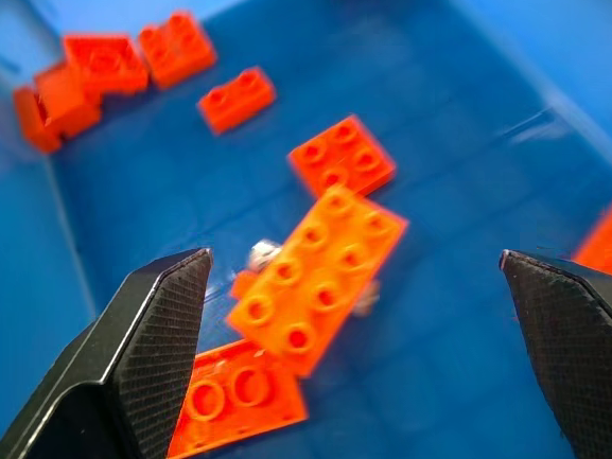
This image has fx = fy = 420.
What's the z-distance of the orange brick located at (x=318, y=279) from the camera (millimeters)? I'd estimate 145 mm.
What's the z-distance of point (x=346, y=111) from the camera (millimeters)? I'd estimate 197 mm.
What's the z-distance of point (x=80, y=124) from the camera (millimeters)? I'd estimate 208 mm.
What's the z-distance of point (x=238, y=262) from the camera (millimeters)? I'd estimate 179 mm.
